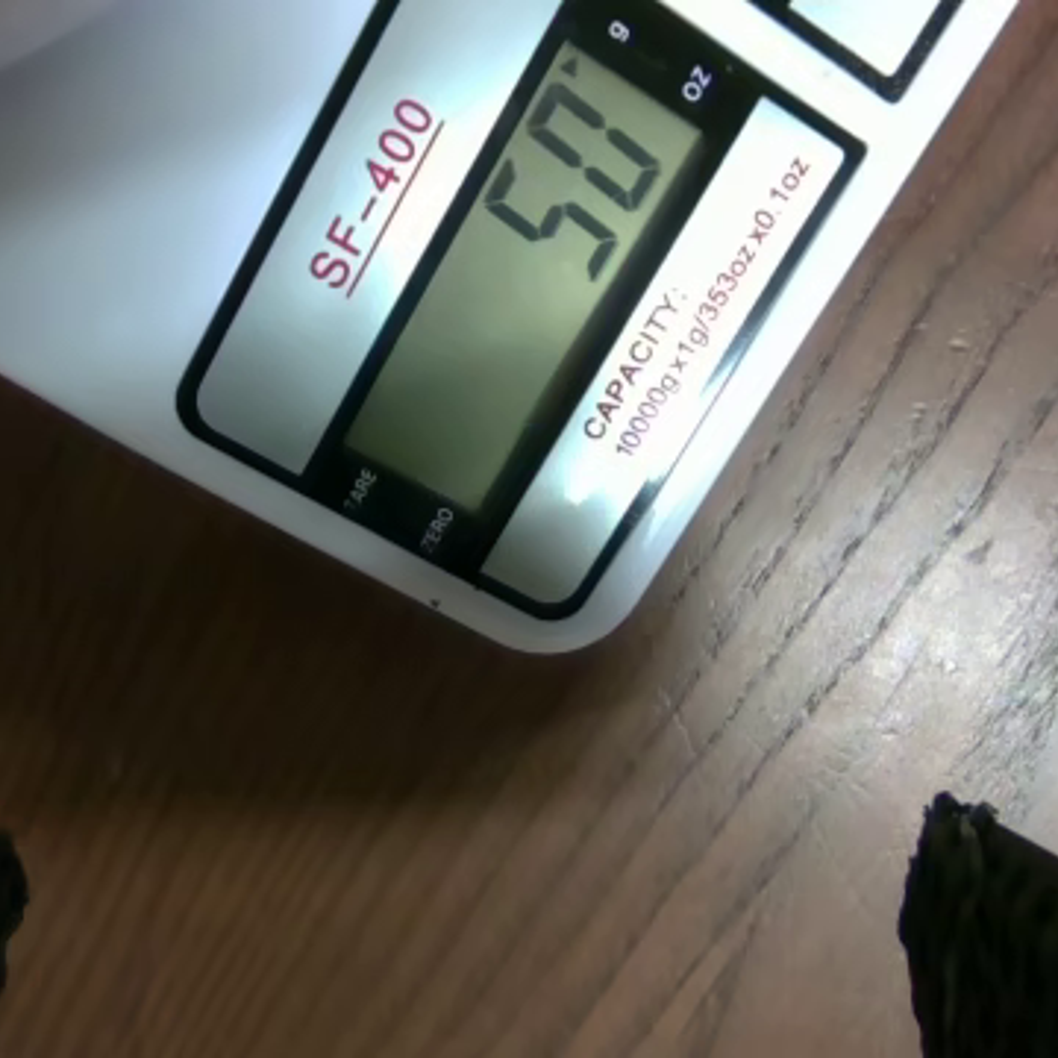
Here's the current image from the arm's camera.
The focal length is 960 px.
Query: Planning a pinch grasp on the display: how wide is it?
1) 203 mm 2) 93 mm 3) 20 mm 4) 43 mm
Result: 3
Query: At what distance from the camera does the display appear?
1) 35 mm 2) 63 mm 3) 111 mm
Result: 3
Query: Estimate, in the real 3D scene, the distance from the display seen at (598,151) to the scale seen at (409,251).
1) 13 mm 2) 25 mm
Result: 2
Query: How long would the display be if I held it up to a ruler?
1) 33 mm 2) 134 mm 3) 53 mm 4) 84 mm
Result: 3
